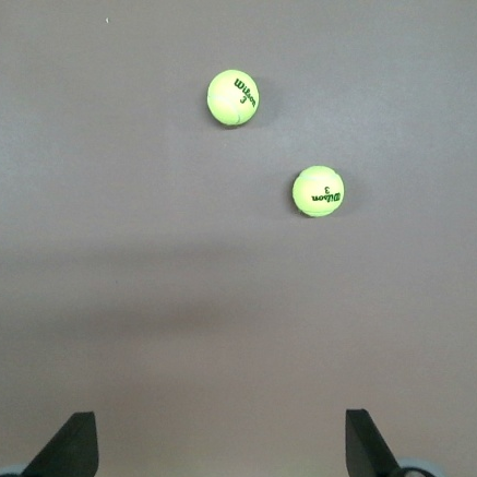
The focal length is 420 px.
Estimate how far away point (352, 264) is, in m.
0.632
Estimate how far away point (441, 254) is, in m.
0.626
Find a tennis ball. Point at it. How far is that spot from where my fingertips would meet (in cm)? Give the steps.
Where the fingertips would meet: at (221, 417), depth ≈ 16.4 cm
Tennis ball: at (233, 93), depth ≈ 52.9 cm
Ahead = object depth - fingertip depth = 52.9 - 16.4 = 36.5 cm
Right of the fingertips ≈ -0.9 cm
Down from the fingertips ≈ -27.4 cm
Straight-line distance = √(ahead² + right² + down²) = √(36.5² + (-0.9)² + (-27.4)²) = 45.6 cm
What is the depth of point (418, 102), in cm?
58.4
